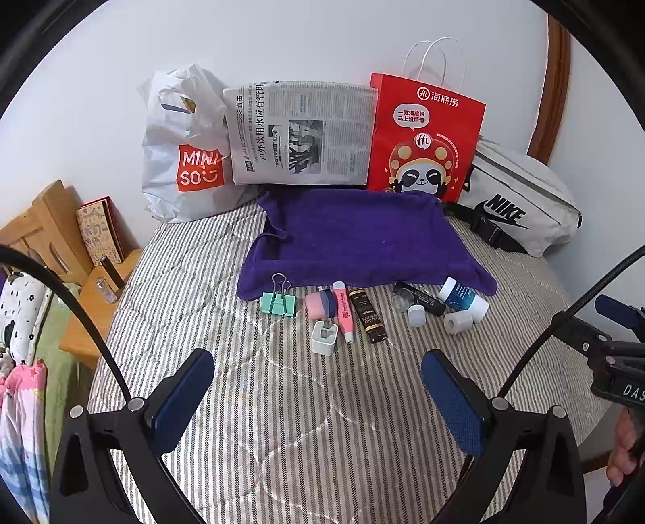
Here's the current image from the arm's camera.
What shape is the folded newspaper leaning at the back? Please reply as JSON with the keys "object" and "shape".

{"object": "newspaper", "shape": "rectangular"}

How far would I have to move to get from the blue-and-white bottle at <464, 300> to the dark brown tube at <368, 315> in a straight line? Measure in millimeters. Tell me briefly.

~137 mm

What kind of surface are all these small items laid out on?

They are laid out on a bed with a striped, quilted cover.

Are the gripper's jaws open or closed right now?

They are open

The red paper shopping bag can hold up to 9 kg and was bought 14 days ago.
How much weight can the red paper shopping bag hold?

The red paper shopping bag can hold up to 9 kg.

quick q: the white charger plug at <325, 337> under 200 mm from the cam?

nope

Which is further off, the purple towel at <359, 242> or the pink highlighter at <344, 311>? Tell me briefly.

My answer is the purple towel.

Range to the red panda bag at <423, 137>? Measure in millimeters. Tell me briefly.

Its depth is about 387 mm.

